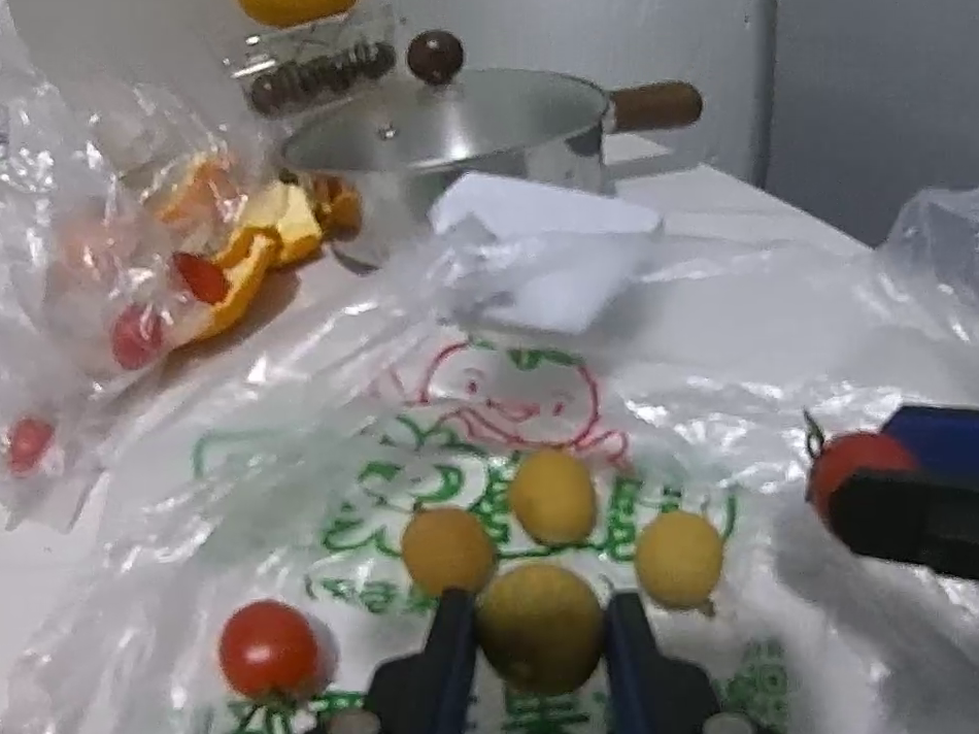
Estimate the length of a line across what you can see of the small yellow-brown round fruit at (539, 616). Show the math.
True span ≈ 2.6 cm
Edge pixels: (539, 563), (539, 693)
Apparent span = 693 − 563 = 130 px
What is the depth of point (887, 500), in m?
0.11
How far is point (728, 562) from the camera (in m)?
0.17
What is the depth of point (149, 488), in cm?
16.2
